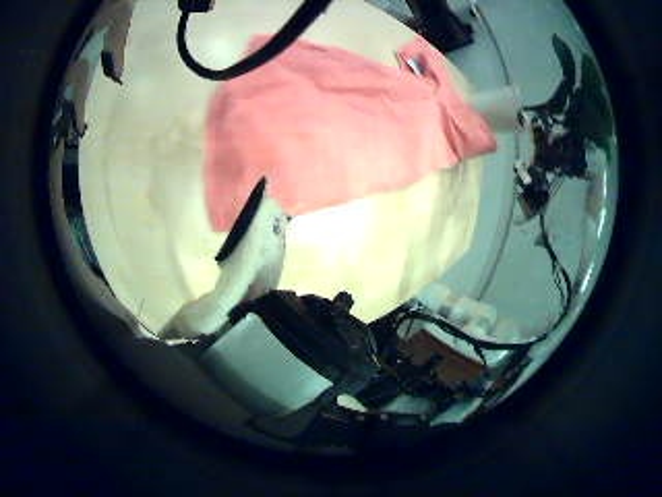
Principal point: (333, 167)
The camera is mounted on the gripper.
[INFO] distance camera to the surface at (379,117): 0.234 m.
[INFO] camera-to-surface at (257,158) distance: 0.164 m.
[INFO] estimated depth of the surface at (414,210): 0.308 m.
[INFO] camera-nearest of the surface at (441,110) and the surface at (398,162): The surface at (398,162).
